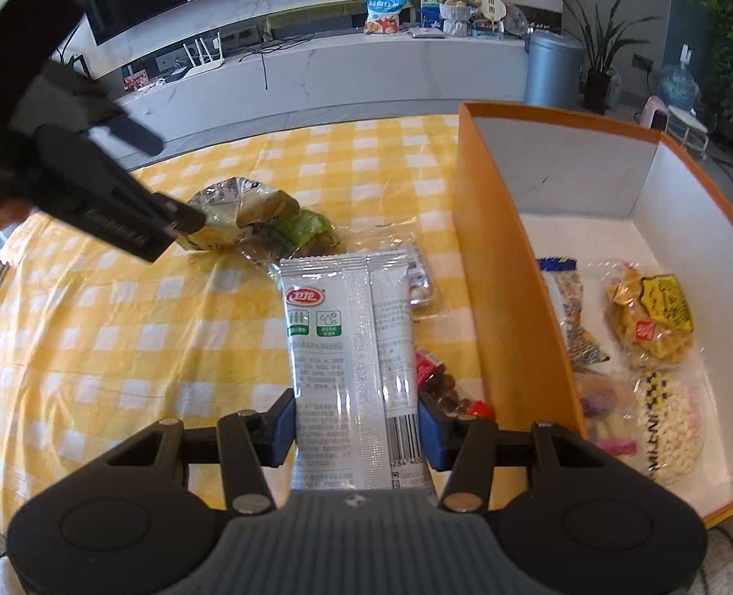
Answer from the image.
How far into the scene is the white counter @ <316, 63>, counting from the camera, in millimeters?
The white counter @ <316, 63> appears at a camera distance of 1292 millimetres.

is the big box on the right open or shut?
open at the top

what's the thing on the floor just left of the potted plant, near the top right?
a blue-grey bin

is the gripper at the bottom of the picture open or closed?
closed on a packet

